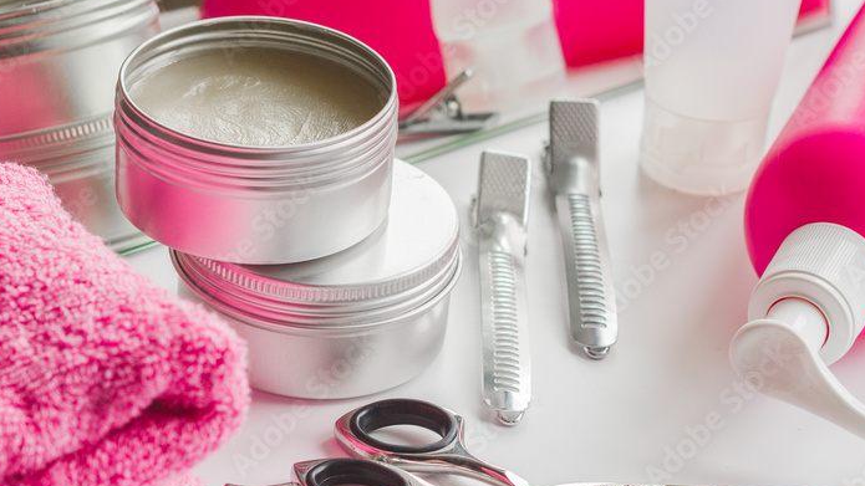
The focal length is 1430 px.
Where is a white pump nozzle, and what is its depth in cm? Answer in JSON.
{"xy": [813, 325], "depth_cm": 35.1}
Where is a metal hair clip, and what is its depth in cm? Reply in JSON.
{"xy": [503, 282], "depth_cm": 39.7}
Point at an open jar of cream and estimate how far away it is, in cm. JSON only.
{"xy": [254, 139], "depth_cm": 35.5}
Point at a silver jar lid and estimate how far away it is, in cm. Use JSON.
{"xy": [347, 272], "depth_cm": 35.1}
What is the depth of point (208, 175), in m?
0.331
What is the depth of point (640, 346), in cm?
39.0
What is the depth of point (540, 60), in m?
0.484
